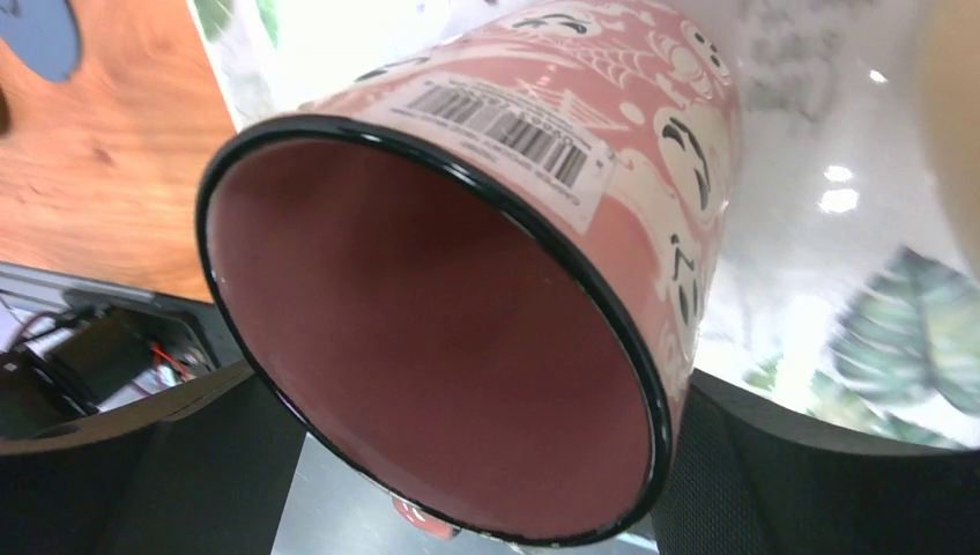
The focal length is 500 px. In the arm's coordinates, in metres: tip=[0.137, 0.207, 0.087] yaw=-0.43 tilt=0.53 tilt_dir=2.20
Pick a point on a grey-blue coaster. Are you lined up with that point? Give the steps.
Grey-blue coaster: pixel (38, 28)
Going straight down, the gripper lands at: (548, 235)
Offset right in the image ≈ -0.302 m
Offset up in the image ≈ 0.055 m
Image right, in the arm's axes = (cos(yaw), sin(yaw)) = (cos(-0.43), sin(-0.43)) = (0.909, -0.417)
Image up, in the arm's axes = (-sin(yaw), cos(yaw)) = (0.417, 0.909)
Move = offset right · image right + offset up · image up = -0.302 · (0.909, -0.417) + 0.055 · (0.417, 0.909) = (-0.252, 0.176) m
Goal = tip + move = (0.137, 0.207) + (-0.252, 0.176) = (-0.115, 0.383) m
Distance to move = √((-0.252)² + 0.176²) = 0.307 m
Lined up (within 0.02 m)? 0.307 ≥ 0.02, so no
